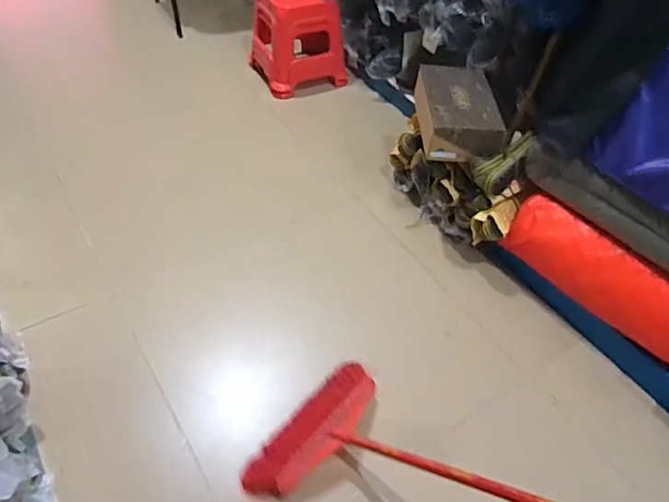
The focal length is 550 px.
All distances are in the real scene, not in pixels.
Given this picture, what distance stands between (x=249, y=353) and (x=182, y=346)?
0.17 meters

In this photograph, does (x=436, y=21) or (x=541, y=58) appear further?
(x=436, y=21)

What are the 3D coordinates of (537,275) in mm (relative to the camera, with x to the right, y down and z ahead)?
(571, 68, 1507)

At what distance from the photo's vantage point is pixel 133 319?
143.7 centimetres

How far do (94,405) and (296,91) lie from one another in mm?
1477

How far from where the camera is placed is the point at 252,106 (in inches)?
87.36

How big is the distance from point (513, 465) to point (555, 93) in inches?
35.84

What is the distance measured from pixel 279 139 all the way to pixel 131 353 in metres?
1.01

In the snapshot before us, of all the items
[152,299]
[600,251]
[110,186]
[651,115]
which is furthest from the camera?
[110,186]

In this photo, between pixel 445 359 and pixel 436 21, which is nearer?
pixel 445 359

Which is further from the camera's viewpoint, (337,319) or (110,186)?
(110,186)

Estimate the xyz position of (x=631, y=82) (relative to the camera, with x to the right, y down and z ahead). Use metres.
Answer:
(0.675, -0.382, 1.210)

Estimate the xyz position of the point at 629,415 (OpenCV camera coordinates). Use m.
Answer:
(0.738, 0.411, 1.331)

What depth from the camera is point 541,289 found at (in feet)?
5.02

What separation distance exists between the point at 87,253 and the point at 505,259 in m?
1.24

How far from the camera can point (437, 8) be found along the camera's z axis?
1.79 m

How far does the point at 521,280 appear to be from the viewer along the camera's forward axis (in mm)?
1585

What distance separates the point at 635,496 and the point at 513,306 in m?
0.54

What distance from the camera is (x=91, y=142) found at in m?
2.14

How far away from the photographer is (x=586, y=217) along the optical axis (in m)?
1.35

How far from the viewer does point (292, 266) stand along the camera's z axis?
1.63 metres

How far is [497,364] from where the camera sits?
141.7 cm

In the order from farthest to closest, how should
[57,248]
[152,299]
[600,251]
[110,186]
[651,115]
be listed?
[110,186], [57,248], [152,299], [600,251], [651,115]
